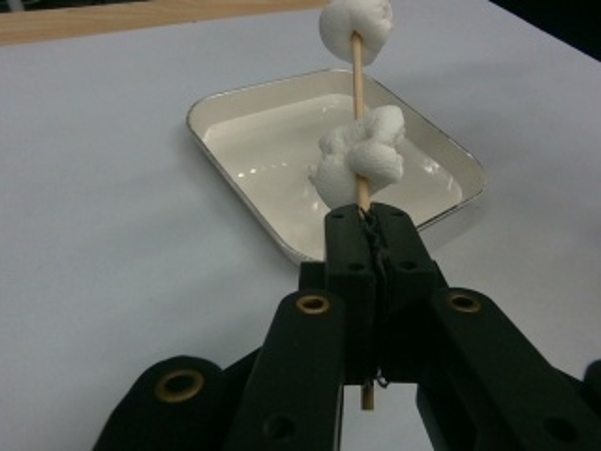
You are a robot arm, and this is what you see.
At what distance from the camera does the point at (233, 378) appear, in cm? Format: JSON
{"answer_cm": 6.3}
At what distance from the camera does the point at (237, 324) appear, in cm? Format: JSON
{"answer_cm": 18.6}
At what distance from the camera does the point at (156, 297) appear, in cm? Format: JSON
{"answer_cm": 19.0}
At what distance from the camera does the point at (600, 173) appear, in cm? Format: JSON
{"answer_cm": 30.3}
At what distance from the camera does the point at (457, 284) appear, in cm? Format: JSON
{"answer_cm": 21.6}
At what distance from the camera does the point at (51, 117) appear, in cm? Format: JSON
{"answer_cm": 26.1}
